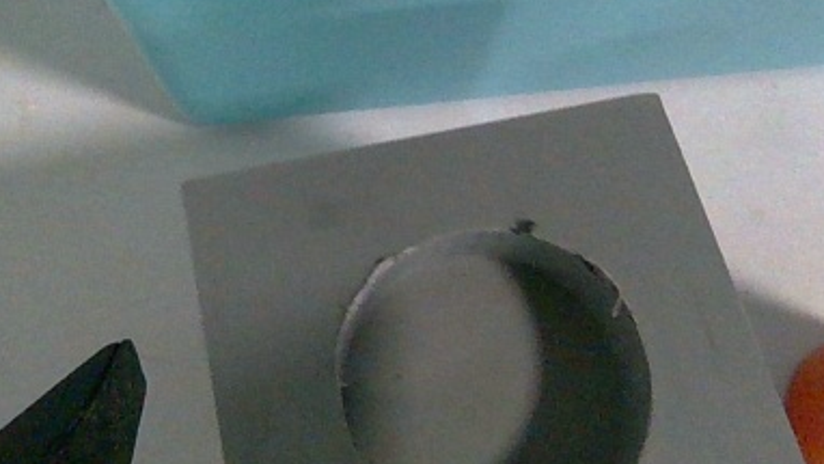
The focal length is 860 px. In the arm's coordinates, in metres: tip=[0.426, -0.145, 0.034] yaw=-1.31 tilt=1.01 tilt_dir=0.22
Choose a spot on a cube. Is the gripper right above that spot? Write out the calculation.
Cube: pixel (497, 385)
Spot straight below the gripper: (428, 424)
Error right in the image ≈ 0.012 m
Error up in the image ≈ 0.007 m
Image right, in the arm's axes = (cos(yaw), sin(yaw)) = (cos(-1.31), sin(-1.31)) = (0.258, -0.966)
Image up, in the arm's axes = (-sin(yaw), cos(yaw)) = (0.966, 0.258)
Move = error right × image right + error up × image up = 0.012 × (0.258, -0.966) + 0.007 × (0.966, 0.258) = (0.010, -0.010) m
New position = tip + move = (0.426, -0.145) + (0.010, -0.010) = (0.436, -0.155) m
Length of the move = √(0.010² + (-0.010)²) = 0.014 m
Lined up (within 0.02 m)? 0.014 < 0.02, so yes
